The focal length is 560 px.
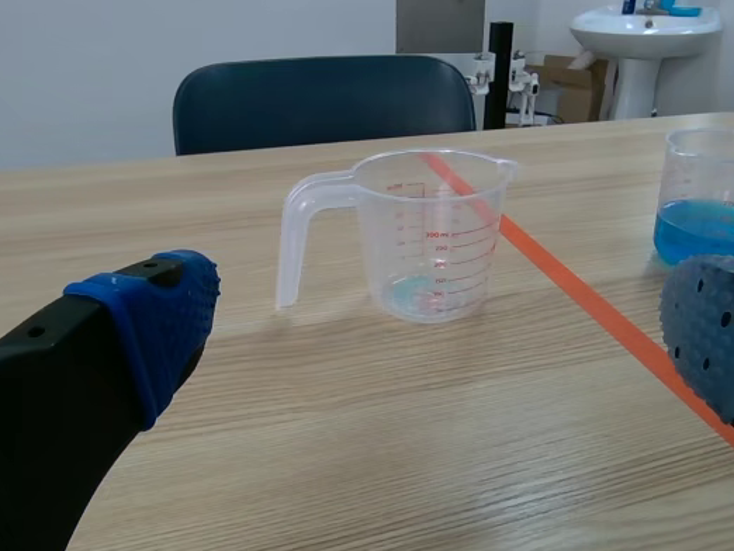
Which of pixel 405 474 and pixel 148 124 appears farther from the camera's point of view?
pixel 148 124

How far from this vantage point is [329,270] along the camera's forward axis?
1.322 ft

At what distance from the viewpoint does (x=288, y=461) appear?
0.802 feet

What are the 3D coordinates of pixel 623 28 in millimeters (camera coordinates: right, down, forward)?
(1049, -1010, 2223)

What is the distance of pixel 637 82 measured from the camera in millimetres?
2375

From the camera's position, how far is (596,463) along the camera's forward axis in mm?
237

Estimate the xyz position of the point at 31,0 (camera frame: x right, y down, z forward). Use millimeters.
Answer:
(-726, -596, 1224)

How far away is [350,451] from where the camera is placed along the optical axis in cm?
24.8

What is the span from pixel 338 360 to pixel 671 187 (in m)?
0.257

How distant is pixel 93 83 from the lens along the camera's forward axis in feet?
4.401

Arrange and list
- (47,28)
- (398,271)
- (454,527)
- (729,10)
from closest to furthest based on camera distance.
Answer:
(454,527) < (398,271) < (47,28) < (729,10)

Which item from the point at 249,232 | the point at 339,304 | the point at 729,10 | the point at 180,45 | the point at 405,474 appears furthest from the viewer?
the point at 729,10

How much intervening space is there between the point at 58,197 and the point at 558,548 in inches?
21.27

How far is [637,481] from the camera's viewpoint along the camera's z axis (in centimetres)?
22.8

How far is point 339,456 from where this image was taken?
246mm

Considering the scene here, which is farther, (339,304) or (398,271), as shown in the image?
(339,304)

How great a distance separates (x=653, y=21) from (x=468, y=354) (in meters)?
2.533

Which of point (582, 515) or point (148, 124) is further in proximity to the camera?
point (148, 124)

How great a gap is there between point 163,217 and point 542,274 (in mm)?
327

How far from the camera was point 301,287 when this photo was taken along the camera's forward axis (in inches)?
14.99

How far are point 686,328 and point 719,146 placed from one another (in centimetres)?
37.4

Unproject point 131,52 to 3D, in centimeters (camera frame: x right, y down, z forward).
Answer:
(-56.4, -53.5, 134.6)

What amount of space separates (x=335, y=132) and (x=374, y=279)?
544 millimetres
